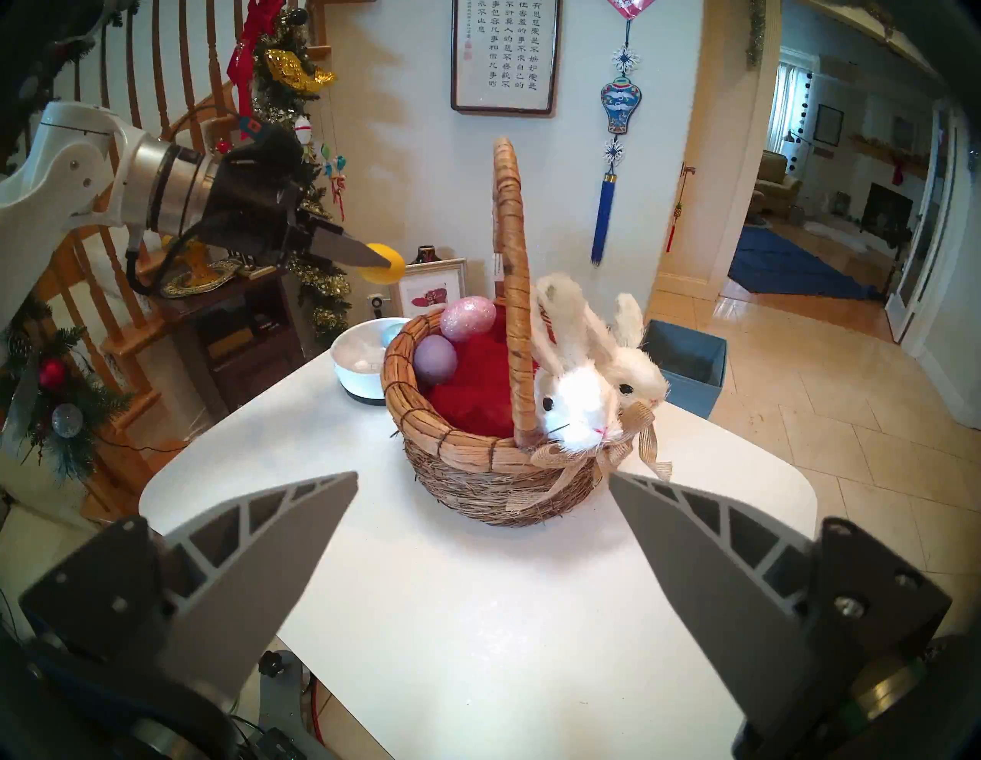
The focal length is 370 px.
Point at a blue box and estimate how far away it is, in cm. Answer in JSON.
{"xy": [689, 357], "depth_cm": 155.6}
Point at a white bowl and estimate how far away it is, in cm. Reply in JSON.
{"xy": [355, 352], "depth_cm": 51.4}
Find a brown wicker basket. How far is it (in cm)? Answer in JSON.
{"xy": [475, 473], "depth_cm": 25.8}
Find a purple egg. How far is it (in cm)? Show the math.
Pixel: (434, 360)
Edges: (423, 380), (447, 340)
Size in pixels = sqrt((447 - 423)^2 + (380 - 340)^2) = 47 px
True size ≈ 4.4 cm
Distance from the camera = focal length * true size / size in pixels = 370 * 4.4 / 47 = 34.6 cm
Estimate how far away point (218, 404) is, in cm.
108.2
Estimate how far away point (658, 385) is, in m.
0.250
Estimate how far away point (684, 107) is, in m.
1.062
